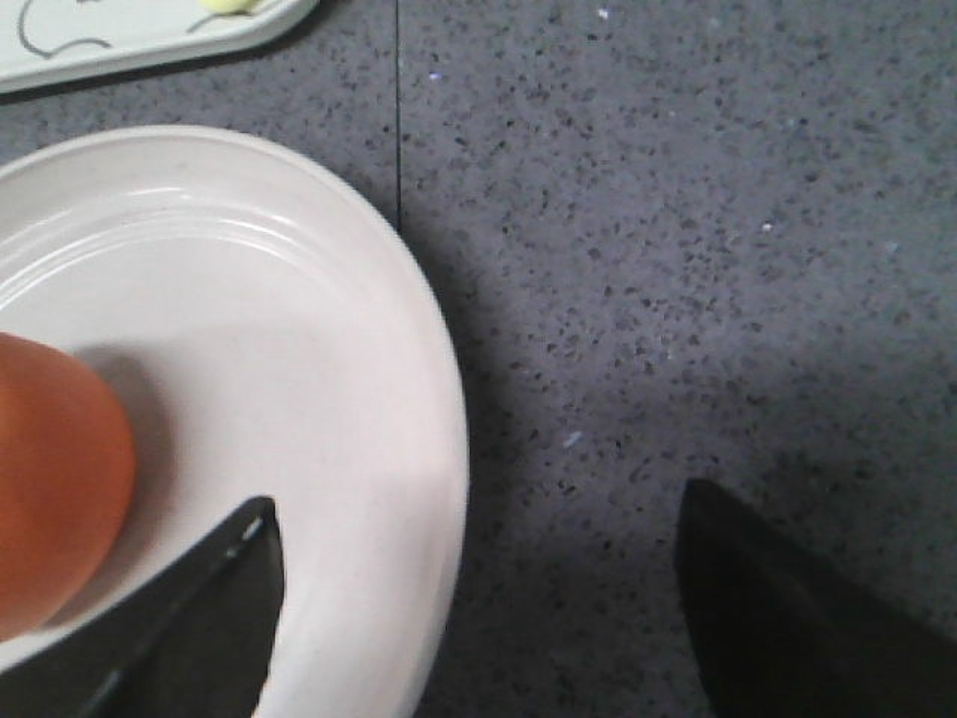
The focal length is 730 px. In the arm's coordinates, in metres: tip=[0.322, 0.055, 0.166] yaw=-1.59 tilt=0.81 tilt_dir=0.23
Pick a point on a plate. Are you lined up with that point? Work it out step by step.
Plate: pixel (257, 317)
Where the gripper would land if lowered straight down: (549, 577)
Gap right in the picture ≈ -0.072 m
Gap up in the picture ≈ 0.068 m
Picture right, in the arm's axes = (cos(yaw), sin(yaw)) = (cos(-1.59), sin(-1.59)) = (-0.019, -1.000)
Picture up, in the arm's axes = (-sin(yaw), cos(yaw)) = (1.000, -0.019)
Move = gap right × picture right + gap up × picture up = -0.072 × (-0.019, -1.000) + 0.068 × (1.000, -0.019) = (0.069, 0.071) m
Goal = tip + move = (0.322, 0.055) + (0.069, 0.071) = (0.391, 0.126) m
Distance to move = √(0.069² + 0.071²) = 0.099 m
Lined up (within 0.02 m)? 0.099 ≥ 0.02, so no
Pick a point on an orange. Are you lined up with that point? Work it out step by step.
Orange: pixel (68, 459)
Where the gripper would land if lowered straight down: (549, 577)
Gap right in the picture ≈ -0.094 m
Gap up in the picture ≈ 0.024 m
Picture right, in the arm's axes = (cos(yaw), sin(yaw)) = (cos(-1.59), sin(-1.59)) = (-0.019, -1.000)
Picture up, in the arm's axes = (-sin(yaw), cos(yaw)) = (1.000, -0.019)
Move = gap right × picture right + gap up × picture up = -0.094 × (-0.019, -1.000) + 0.024 × (1.000, -0.019) = (0.026, 0.094) m
Goal = tip + move = (0.322, 0.055) + (0.026, 0.094) = (0.348, 0.149) m
Distance to move = √(0.026² + 0.094²) = 0.098 m
Lined up (within 0.02 m)? 0.098 ≥ 0.02, so no
